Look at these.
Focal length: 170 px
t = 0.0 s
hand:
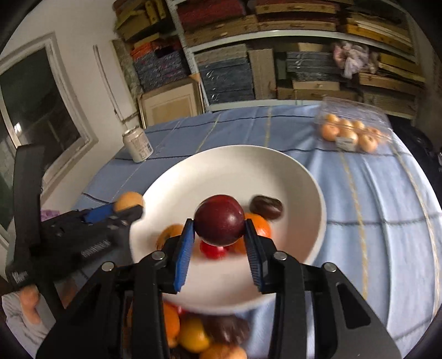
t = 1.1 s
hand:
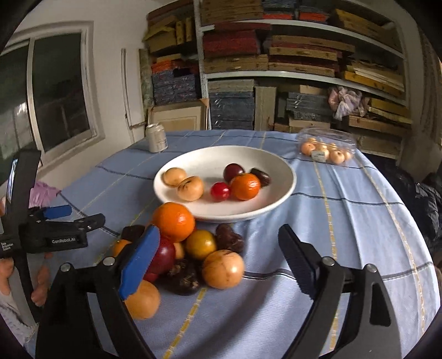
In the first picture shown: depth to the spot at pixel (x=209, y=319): 11.7cm.
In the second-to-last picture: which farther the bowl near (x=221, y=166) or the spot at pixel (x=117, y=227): The bowl near (x=221, y=166).
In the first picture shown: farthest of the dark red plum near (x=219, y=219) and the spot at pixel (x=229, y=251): The spot at pixel (x=229, y=251).
